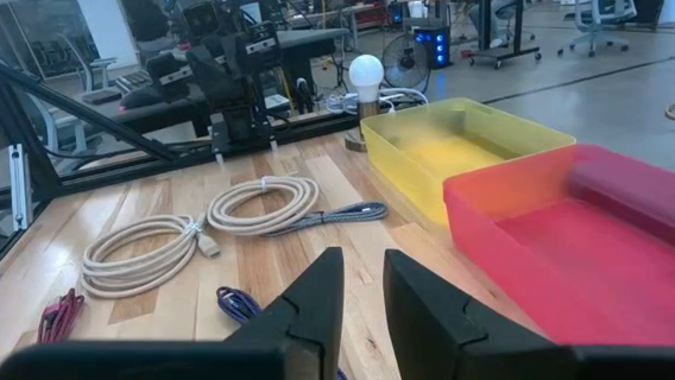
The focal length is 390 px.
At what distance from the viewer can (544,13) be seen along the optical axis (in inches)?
217.13

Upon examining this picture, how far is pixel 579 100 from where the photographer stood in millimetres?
3252

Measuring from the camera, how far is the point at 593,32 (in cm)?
453.4

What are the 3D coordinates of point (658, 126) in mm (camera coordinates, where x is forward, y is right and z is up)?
(2616, 2128, 421)

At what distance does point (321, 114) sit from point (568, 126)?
2590 mm

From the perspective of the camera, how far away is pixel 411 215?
0.47 meters

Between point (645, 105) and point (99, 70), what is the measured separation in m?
4.91

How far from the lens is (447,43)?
460.3cm

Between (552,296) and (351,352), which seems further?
(351,352)

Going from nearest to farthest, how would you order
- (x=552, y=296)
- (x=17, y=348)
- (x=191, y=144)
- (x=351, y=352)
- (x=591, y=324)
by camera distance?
1. (x=591, y=324)
2. (x=552, y=296)
3. (x=351, y=352)
4. (x=17, y=348)
5. (x=191, y=144)

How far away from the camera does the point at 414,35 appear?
14.884 ft

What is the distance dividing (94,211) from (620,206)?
0.71 metres

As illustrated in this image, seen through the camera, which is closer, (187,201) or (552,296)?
(552,296)

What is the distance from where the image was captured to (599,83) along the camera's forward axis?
11.610 feet

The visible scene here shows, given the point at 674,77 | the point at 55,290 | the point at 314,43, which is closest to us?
the point at 55,290

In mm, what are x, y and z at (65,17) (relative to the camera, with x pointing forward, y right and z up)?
(3876, -2739, 1743)

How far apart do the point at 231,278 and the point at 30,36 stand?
482.4 centimetres

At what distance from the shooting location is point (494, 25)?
4.92 metres

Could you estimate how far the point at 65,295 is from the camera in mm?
423

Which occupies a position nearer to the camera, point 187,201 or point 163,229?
point 163,229

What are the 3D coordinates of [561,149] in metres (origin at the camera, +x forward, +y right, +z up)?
(0.429, 0.244, 0.045)

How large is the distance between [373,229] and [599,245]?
22.6 centimetres

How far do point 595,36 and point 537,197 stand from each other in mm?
5372
